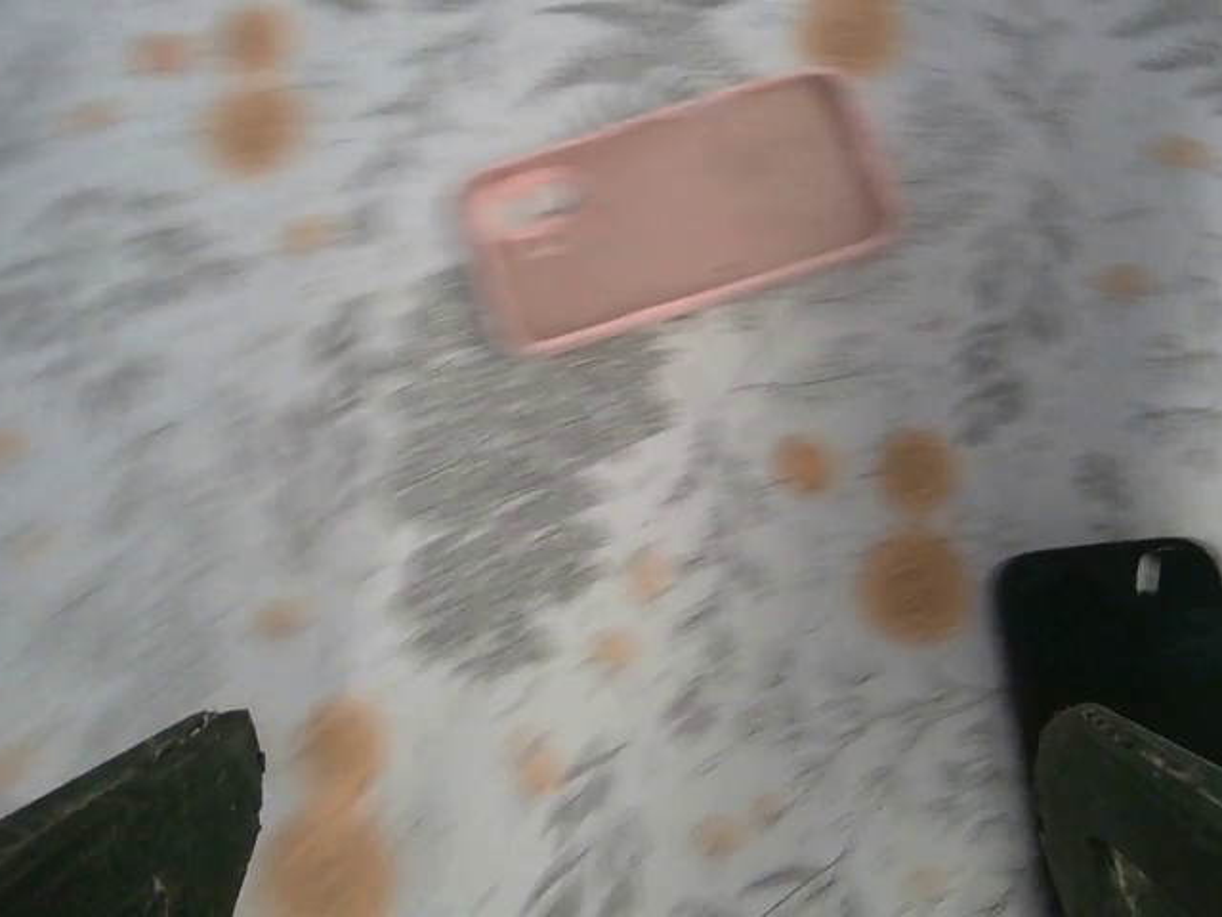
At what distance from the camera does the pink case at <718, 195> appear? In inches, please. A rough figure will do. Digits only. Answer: 12
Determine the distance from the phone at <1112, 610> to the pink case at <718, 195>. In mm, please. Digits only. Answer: 198
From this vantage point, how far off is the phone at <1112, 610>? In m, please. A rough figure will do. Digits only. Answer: 0.27
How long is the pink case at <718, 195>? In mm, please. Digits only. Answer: 156
